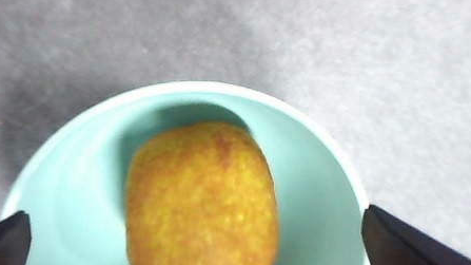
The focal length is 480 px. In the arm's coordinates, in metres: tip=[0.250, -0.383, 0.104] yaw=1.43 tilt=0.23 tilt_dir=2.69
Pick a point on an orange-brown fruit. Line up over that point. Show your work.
Orange-brown fruit: at (201, 214)
Going straight down, the gripper lands at: (193, 179)
Gap right in the picture ≈ 0.003 m
Gap up in the picture ≈ -0.011 m
Picture right, in the arm's axes = (cos(yaw), sin(yaw)) = (cos(1.43), sin(1.43)) = (0.140, 0.990)
Picture up, in the arm's axes = (-sin(yaw), cos(yaw)) = (-0.990, 0.140)
Move = gap right · picture right + gap up · picture up = 0.003 · (0.140, 0.990) + (-0.011) · (-0.990, 0.140) = (0.011, 0.001) m
Goal = tip + move = (0.250, -0.383) + (0.011, 0.001) = (0.261, -0.382) m
Distance to move = √(0.011² + 0.001²) = 0.011 m
Lined up before the move (within 0.02 m)? 0.011 < 0.02, so yes
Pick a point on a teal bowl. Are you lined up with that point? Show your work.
Teal bowl: at (76, 202)
Going straight down, the gripper lands at: (193, 179)
Gap right in the picture ≈ -0.044 m
Gap up in the picture ≈ -0.015 m
Picture right, in the arm's axes = (cos(yaw), sin(yaw)) = (cos(1.43), sin(1.43)) = (0.140, 0.990)
Picture up, in the arm's axes = (-sin(yaw), cos(yaw)) = (-0.990, 0.140)
Move = gap right · picture right + gap up · picture up = -0.044 · (0.140, 0.990) + (-0.015) · (-0.990, 0.140) = (0.009, -0.046) m
Goal = tip + move = (0.250, -0.383) + (0.009, -0.046) = (0.259, -0.429) m
Distance to move = √(0.009² + (-0.046)²) = 0.047 m
Lined up (within 0.02 m)? 0.047 ≥ 0.02, so no
